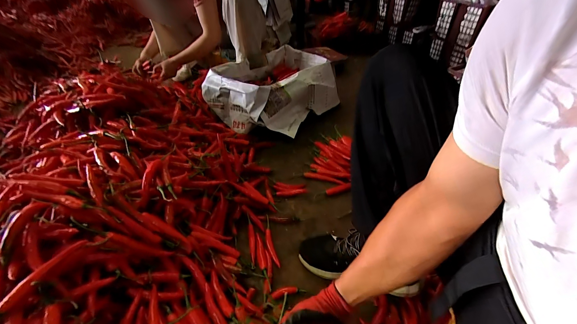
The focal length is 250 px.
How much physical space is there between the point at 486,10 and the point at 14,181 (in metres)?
1.925

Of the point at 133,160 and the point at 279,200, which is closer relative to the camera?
the point at 133,160

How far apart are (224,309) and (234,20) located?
4.317 feet

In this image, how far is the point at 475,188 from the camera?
0.273m

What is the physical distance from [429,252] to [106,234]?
0.576 meters

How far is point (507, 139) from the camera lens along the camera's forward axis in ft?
0.727

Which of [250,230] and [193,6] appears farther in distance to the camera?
[193,6]

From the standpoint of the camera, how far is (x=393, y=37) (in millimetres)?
2020

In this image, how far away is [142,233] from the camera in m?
0.520

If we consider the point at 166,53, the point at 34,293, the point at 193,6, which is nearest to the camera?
the point at 34,293

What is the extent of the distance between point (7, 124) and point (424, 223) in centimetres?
178.8

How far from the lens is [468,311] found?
1.155ft

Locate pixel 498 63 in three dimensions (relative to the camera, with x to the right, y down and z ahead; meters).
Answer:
(0.181, -0.085, 0.215)

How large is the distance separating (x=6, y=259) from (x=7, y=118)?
137.8cm

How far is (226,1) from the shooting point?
48.41 inches

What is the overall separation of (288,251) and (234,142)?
45.5cm

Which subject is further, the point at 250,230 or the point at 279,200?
the point at 279,200

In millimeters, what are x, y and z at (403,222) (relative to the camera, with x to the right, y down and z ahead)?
(165, 87, 358)

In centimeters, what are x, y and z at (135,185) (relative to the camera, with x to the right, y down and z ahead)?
(-35.3, 5.4, 57.6)

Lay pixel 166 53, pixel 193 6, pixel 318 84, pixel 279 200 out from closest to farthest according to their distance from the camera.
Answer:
pixel 279 200 → pixel 318 84 → pixel 193 6 → pixel 166 53

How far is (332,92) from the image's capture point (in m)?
1.154

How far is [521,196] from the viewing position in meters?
0.233

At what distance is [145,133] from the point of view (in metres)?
0.688
